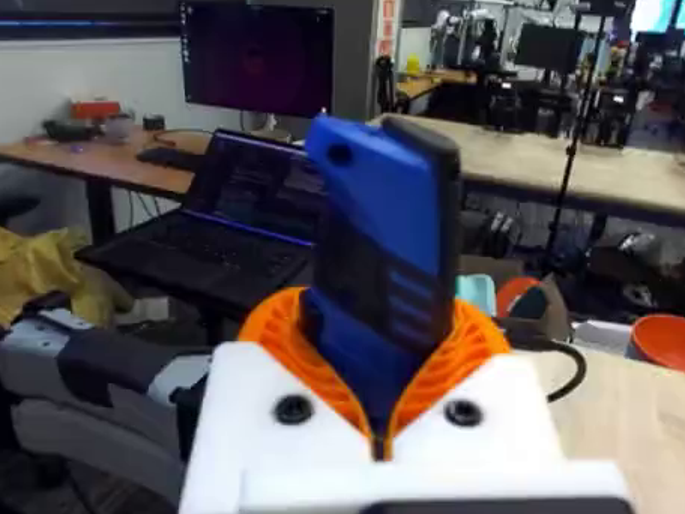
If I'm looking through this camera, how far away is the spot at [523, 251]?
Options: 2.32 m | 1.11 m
2.32 m

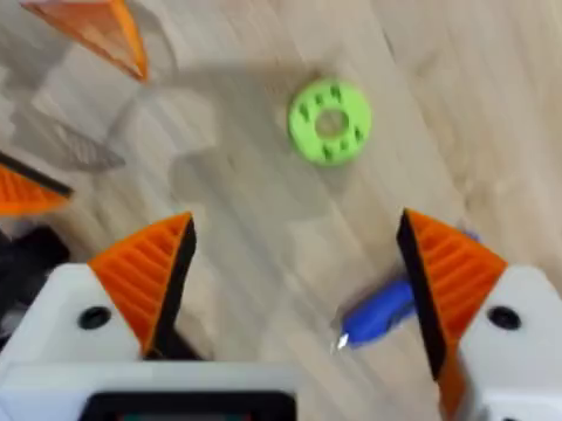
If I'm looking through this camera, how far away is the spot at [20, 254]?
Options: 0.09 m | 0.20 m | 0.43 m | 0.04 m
0.43 m

